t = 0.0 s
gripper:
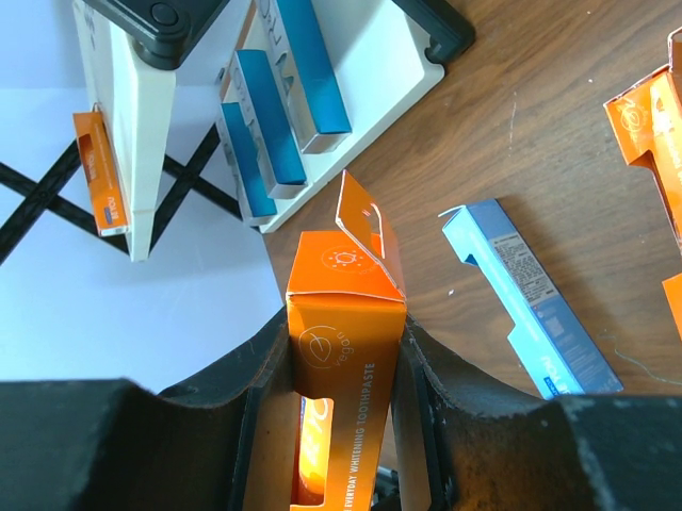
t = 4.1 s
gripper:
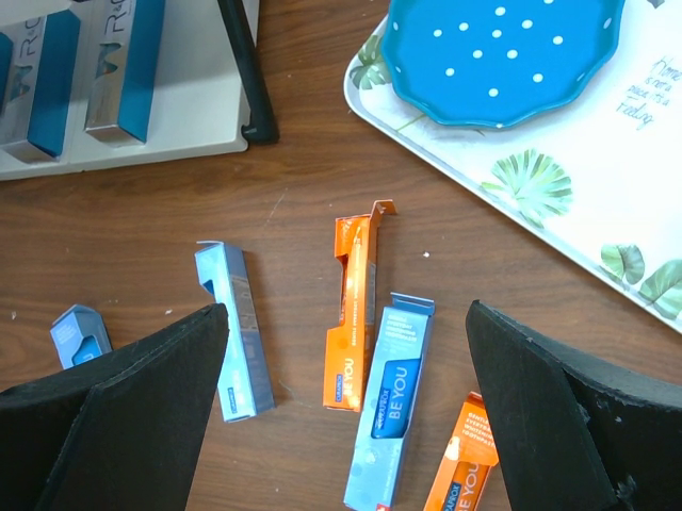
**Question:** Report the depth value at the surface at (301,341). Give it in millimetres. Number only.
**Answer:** 392

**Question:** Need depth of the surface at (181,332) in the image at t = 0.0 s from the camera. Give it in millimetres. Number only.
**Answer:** 742

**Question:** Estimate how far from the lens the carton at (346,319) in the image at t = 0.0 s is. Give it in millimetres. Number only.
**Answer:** 106

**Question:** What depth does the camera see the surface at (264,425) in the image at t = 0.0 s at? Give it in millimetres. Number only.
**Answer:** 70

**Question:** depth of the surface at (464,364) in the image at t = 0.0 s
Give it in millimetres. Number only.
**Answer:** 90

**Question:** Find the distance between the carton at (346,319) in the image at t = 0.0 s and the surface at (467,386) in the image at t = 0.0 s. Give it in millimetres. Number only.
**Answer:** 39

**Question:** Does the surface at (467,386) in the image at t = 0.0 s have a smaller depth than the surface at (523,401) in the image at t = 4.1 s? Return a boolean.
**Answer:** True

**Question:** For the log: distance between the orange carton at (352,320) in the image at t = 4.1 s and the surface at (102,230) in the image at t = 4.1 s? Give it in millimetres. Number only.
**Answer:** 338

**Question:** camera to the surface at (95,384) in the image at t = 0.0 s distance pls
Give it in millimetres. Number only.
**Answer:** 35

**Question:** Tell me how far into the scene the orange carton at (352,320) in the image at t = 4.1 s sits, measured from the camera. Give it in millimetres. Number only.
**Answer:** 341

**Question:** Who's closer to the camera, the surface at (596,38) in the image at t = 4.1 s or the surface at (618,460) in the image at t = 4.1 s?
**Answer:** surface at (618,460) in the image at t = 4.1 s

